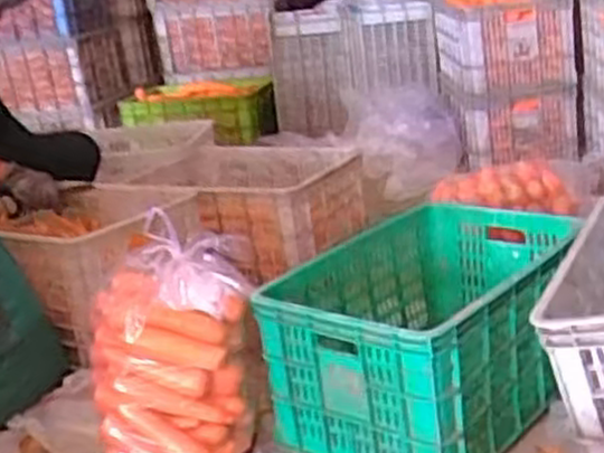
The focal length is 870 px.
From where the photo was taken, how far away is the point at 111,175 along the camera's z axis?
2429mm

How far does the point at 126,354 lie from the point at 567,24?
1.71 metres

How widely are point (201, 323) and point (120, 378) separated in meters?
0.13

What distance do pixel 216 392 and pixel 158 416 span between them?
0.09 meters

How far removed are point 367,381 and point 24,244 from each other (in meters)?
0.83

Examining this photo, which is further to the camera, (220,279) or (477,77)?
(477,77)

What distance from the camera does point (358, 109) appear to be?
2.87 m

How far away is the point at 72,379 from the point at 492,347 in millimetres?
808

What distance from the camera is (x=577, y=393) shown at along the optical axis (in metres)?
1.10

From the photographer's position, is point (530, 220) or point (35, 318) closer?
point (530, 220)

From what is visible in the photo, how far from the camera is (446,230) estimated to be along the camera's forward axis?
1637 millimetres

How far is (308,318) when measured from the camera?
1240mm

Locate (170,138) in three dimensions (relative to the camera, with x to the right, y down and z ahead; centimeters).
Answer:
(-38.5, -26.7, 264.9)

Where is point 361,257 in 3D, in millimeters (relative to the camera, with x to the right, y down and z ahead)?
(106, 53, 1498)

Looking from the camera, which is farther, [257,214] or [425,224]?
[257,214]

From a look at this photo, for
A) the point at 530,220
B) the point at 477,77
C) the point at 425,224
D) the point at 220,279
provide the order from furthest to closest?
the point at 477,77 → the point at 425,224 → the point at 530,220 → the point at 220,279

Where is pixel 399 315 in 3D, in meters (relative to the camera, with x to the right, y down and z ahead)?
(0.179, 0.160, 1.565)

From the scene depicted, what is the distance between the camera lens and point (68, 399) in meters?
1.62

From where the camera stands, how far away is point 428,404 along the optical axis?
1143 mm

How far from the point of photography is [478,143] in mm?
2507

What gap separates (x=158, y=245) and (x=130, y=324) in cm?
14.5

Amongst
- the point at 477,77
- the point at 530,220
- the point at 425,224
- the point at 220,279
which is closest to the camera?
the point at 220,279

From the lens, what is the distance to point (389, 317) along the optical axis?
155.4 cm
